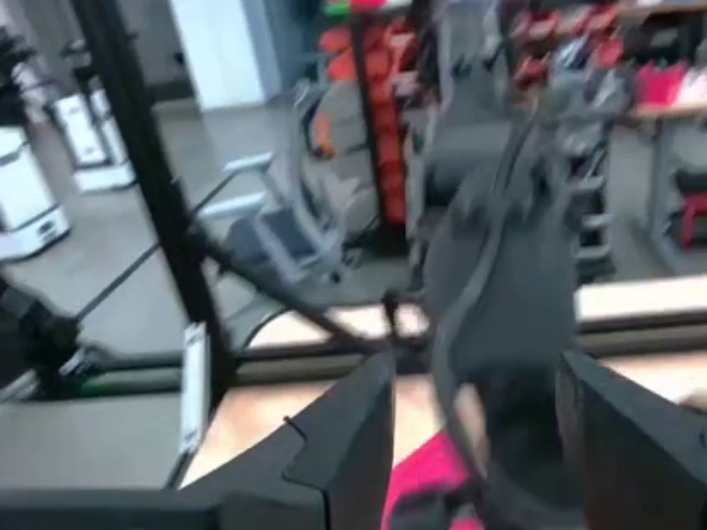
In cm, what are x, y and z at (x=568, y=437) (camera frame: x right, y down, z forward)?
(3.8, 3.1, 9.3)

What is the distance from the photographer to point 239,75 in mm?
5587

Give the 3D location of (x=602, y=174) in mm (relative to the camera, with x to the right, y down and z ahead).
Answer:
(1026, -374, 2169)

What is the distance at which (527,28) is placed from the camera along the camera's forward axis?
1983 millimetres

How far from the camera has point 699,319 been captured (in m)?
0.682

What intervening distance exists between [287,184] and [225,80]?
3.441 metres

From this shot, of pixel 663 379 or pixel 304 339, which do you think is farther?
pixel 304 339

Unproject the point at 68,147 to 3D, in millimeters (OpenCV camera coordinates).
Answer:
(-2411, -1002, 5052)

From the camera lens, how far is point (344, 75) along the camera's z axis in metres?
2.609

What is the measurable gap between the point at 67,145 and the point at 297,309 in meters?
5.089

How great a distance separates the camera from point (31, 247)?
3.914m

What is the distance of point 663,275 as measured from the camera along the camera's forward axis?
7.500 ft

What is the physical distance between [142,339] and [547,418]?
8.861 ft

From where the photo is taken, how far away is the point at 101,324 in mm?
2907

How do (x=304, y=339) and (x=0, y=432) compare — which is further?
(x=0, y=432)

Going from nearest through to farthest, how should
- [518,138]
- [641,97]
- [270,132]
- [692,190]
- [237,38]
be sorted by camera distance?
1. [518,138]
2. [641,97]
3. [692,190]
4. [270,132]
5. [237,38]

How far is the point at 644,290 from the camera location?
0.783 m

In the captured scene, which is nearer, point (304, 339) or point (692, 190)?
point (304, 339)

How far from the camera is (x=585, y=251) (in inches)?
89.25

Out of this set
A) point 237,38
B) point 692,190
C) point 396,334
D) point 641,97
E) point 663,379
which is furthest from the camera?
point 237,38

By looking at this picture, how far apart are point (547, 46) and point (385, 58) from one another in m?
0.722

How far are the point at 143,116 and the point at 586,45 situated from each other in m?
1.839

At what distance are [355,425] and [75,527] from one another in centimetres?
4.0
